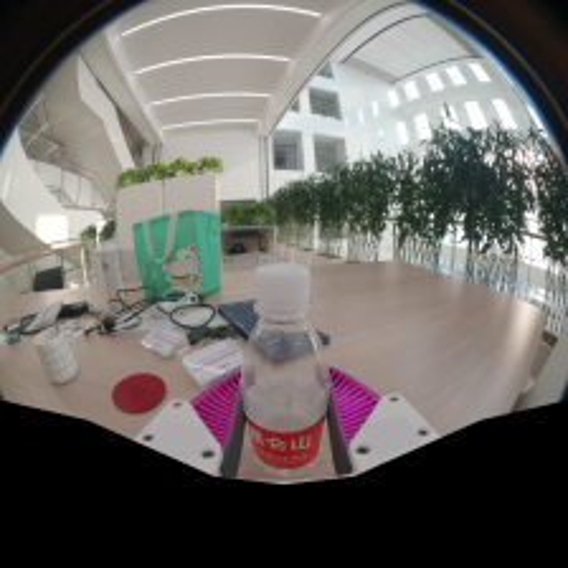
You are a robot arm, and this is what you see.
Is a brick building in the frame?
no

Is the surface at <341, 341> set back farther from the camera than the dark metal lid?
not in this picture

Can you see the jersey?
no

